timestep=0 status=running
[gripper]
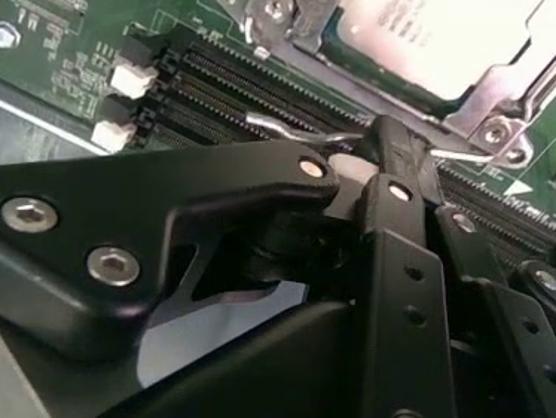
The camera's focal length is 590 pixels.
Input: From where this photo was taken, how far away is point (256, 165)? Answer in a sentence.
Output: That's 4.1 inches.
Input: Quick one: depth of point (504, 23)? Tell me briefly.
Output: Roughly 5.6 inches.
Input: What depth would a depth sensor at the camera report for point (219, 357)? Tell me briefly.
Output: Estimated at 2.9 inches.
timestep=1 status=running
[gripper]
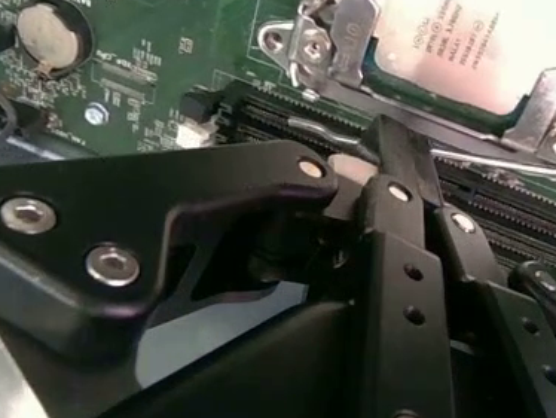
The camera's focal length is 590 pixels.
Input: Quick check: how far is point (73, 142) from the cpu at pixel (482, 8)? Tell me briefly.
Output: Somewhere around 5.7 inches.
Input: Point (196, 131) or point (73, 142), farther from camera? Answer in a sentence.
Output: Point (73, 142), it's more distant.
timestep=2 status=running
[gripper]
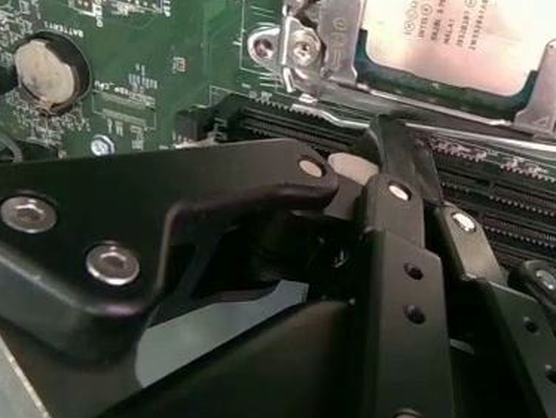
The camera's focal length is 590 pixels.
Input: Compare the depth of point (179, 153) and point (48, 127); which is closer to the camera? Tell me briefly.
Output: point (179, 153)
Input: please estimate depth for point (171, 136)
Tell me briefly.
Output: Roughly 7.4 inches.
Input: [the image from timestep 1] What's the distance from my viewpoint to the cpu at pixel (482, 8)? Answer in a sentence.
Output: I'd say 5.2 inches.
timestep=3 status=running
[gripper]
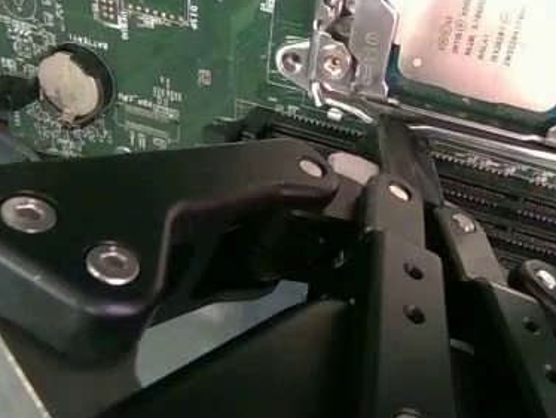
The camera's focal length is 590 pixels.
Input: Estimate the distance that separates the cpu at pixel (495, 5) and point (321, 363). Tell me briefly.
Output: Straight line: 3.5 inches.
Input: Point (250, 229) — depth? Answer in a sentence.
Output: The depth is 4.1 inches.
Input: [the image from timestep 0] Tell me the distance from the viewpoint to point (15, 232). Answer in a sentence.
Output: I'd say 2.8 inches.
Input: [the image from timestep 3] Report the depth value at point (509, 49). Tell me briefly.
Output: Estimated at 5.0 inches.
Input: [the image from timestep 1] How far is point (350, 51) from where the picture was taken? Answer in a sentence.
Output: It's 5.9 inches away.
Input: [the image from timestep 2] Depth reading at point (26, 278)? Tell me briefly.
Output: Approximately 2.7 inches.
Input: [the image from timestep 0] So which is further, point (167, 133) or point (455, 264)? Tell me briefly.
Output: point (167, 133)
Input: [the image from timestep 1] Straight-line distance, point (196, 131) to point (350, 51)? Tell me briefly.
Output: Best guess: 1.9 inches.
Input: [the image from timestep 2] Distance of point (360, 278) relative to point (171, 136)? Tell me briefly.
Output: 4.4 inches
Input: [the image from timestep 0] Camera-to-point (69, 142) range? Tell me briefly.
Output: 7.5 inches or so.
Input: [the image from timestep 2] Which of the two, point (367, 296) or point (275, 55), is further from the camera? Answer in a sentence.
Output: My answer is point (275, 55).
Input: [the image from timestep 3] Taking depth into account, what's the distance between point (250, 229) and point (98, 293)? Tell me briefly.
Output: Estimated: 1.5 inches.
